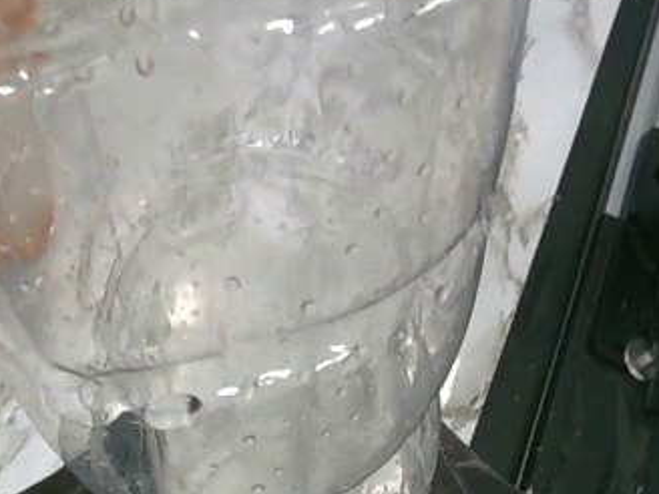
- Tell me how far into the scene the surface at (561, 63) sits, measured from the camera. Measure in millimeters.
- approximately 594 millimetres
- Tell me how far into the scene the surface at (555, 53) sits, measured from the camera. Measure in millimeters.
- approximately 598 millimetres
- Tell me how far into the scene the surface at (549, 165) sits, measured from the camera. Measure in millimeters.
- approximately 538 millimetres
